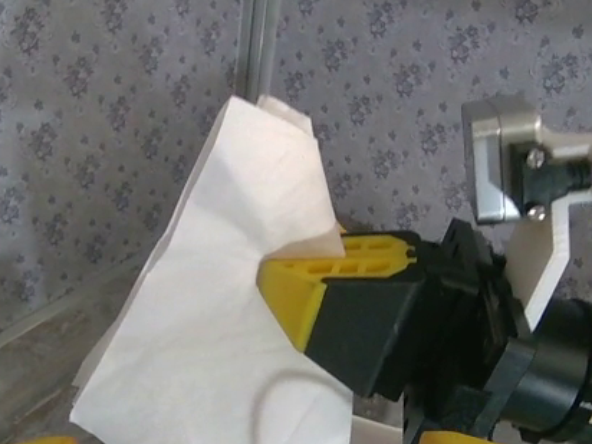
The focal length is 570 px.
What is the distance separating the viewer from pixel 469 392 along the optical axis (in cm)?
20.1

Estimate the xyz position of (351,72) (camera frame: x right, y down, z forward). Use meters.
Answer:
(0.077, -0.213, 0.833)

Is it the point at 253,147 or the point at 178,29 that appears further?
the point at 178,29

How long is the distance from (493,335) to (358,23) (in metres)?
0.672

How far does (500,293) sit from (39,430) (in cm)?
55.4

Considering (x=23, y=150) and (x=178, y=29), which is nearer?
(x=23, y=150)

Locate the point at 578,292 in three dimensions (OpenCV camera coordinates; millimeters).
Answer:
(367, 93, 770)

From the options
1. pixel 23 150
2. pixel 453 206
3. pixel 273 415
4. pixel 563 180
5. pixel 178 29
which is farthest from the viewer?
pixel 453 206

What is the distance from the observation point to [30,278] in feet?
2.359

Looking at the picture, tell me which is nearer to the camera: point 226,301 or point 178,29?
point 226,301

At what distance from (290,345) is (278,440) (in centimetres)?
5.3

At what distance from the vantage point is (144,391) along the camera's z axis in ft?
0.895

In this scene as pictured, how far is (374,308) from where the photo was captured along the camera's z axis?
221 millimetres

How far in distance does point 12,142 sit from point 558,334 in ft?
1.934

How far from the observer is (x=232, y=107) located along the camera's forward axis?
8.19 inches

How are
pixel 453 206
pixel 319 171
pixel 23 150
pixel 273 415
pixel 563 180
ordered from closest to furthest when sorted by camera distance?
1. pixel 563 180
2. pixel 319 171
3. pixel 273 415
4. pixel 23 150
5. pixel 453 206

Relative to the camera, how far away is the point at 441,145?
799 mm

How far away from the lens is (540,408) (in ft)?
0.733

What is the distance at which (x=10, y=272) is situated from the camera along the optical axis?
68.7 centimetres

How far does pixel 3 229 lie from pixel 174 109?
0.299m

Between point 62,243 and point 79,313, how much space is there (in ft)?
0.325

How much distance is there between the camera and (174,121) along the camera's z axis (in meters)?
0.833

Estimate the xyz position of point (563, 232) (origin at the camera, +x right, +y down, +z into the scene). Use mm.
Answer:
(92, 4, 204)
